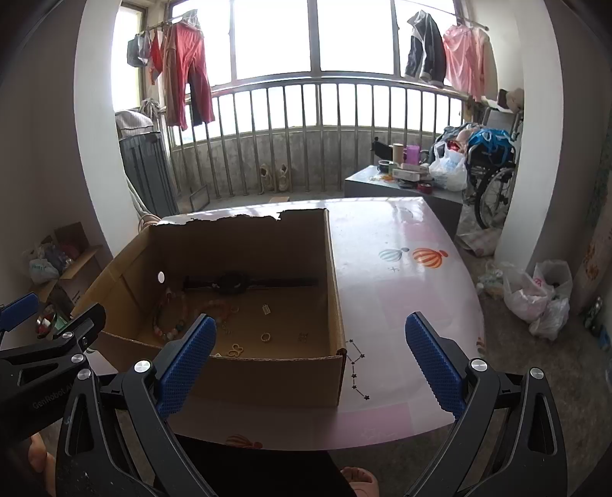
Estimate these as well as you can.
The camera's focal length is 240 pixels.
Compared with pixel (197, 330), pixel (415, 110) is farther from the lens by 1.523 m.
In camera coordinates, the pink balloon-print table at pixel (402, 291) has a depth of 0.336 m.
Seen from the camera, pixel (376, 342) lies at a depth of 0.266 m.
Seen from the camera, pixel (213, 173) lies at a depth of 2.080 m.
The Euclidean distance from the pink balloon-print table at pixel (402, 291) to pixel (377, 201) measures 0.353 m.
